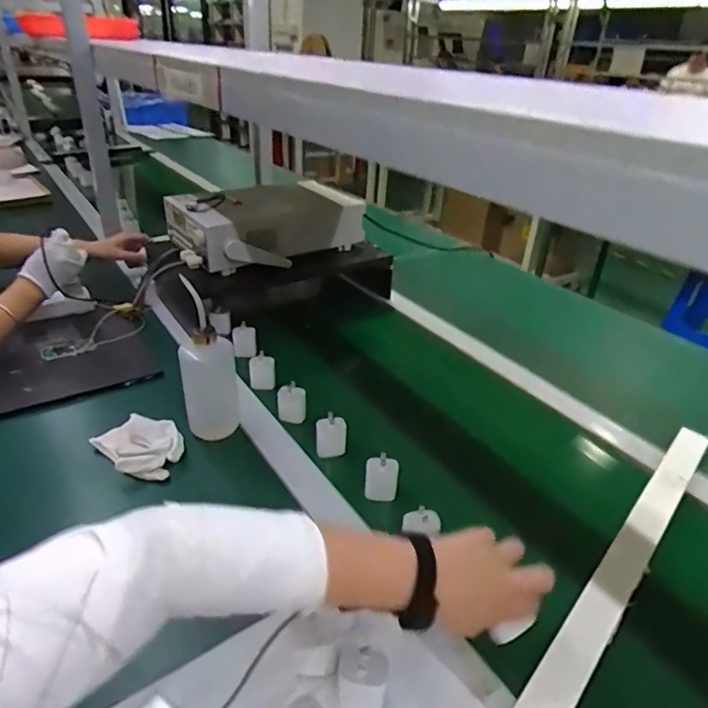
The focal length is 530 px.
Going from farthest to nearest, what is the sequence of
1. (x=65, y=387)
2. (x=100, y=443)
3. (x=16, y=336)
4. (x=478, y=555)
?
(x=16, y=336) > (x=65, y=387) > (x=100, y=443) > (x=478, y=555)

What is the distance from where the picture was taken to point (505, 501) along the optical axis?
0.767 m

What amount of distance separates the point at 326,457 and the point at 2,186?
1.522 metres

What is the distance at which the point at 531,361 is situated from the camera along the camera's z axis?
1.208m

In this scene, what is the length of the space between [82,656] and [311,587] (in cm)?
15.0

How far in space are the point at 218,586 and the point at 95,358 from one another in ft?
2.214

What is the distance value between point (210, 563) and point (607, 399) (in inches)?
41.50

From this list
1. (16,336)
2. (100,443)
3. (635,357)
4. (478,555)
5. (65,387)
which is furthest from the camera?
(635,357)

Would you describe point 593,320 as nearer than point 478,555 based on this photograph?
No

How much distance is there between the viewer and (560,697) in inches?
18.18

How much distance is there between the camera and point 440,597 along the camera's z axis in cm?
43.7

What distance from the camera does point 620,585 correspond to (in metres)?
0.560

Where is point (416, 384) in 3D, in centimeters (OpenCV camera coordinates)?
(13.8, 6.8, 117.8)

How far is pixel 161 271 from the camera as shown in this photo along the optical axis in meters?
0.998

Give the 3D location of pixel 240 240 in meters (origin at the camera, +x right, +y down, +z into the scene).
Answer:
(-0.197, -0.197, 0.928)

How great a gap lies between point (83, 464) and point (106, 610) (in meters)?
0.668

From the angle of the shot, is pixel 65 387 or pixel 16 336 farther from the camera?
pixel 16 336

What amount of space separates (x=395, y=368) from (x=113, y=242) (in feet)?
2.172

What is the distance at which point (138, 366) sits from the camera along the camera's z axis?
85.7cm

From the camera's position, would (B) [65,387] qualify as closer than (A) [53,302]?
Yes

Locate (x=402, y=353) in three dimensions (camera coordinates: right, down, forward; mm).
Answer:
(103, -1, 1131)

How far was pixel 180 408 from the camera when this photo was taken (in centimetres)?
86.4

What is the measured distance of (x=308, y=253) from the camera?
1080mm
